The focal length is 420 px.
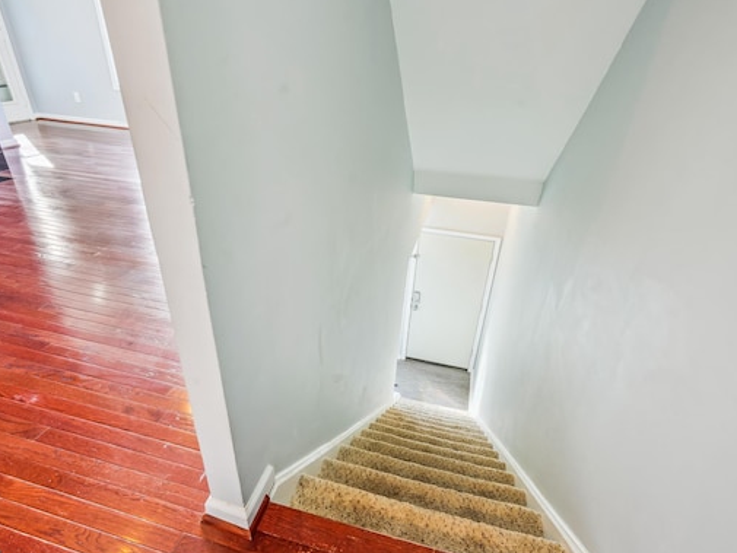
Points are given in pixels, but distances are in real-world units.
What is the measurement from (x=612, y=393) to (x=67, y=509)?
1626mm

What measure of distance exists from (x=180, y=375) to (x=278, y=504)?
0.77 meters

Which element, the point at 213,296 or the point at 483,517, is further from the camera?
the point at 483,517

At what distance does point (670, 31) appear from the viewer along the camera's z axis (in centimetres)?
117

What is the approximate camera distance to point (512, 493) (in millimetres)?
1887

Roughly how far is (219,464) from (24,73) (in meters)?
7.17

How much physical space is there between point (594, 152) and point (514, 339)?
150cm

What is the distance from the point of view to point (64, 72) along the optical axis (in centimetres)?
556

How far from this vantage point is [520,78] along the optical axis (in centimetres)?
185

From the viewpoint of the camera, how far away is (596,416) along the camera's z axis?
1307mm

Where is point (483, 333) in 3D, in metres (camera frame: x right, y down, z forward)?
(1.38, 0.68, 5.04)

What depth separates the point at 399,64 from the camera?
76.0 inches

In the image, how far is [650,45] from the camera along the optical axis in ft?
4.31

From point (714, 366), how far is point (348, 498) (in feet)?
3.61

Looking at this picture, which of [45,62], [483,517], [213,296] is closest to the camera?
[213,296]

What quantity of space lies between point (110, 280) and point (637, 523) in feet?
8.76

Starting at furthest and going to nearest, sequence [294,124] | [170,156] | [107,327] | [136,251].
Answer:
[136,251] > [107,327] > [294,124] > [170,156]

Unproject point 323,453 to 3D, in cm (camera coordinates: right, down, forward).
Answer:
(-19, 74, 178)

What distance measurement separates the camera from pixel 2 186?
12.2 ft

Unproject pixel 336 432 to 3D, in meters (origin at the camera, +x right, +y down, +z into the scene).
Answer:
(-0.15, 0.75, 2.01)

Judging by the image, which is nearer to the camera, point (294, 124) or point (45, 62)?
point (294, 124)

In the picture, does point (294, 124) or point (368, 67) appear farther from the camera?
point (368, 67)

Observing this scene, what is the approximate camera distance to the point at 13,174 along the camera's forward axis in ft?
13.1
